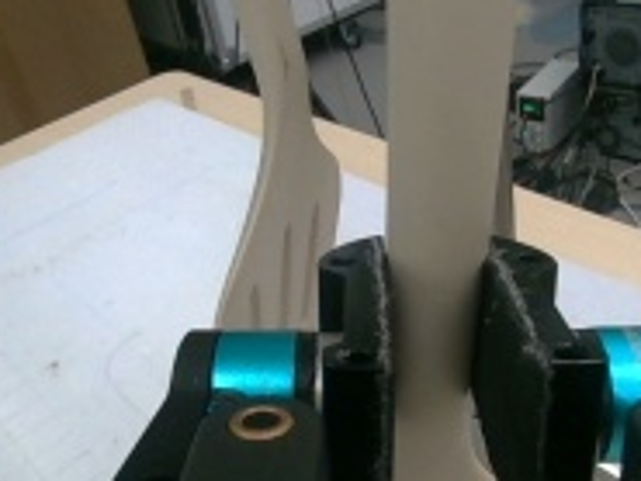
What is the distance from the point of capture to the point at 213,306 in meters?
0.461

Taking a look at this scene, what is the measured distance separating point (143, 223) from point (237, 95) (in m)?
0.259

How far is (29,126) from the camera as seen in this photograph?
199.8 cm

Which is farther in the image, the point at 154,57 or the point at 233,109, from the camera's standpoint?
the point at 154,57

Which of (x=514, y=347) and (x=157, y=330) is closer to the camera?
(x=514, y=347)

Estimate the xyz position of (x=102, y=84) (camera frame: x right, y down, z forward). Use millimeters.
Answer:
(-584, -417, 2072)

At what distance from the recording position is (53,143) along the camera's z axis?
0.713 metres

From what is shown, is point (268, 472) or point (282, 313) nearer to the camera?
point (268, 472)

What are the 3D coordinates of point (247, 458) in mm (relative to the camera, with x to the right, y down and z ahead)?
(-6, 18, 62)

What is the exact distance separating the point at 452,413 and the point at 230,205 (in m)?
0.457

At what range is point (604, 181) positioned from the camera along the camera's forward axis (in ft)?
5.301

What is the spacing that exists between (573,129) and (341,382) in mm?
1789

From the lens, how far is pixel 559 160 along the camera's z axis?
171.2 centimetres

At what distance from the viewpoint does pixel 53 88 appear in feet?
6.554

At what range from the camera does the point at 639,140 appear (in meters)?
1.630

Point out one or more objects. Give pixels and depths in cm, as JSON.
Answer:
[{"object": "slotted spatula", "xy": [289, 188], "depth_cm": 18.7}]

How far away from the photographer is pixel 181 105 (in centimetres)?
77.1

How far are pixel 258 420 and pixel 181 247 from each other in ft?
1.519
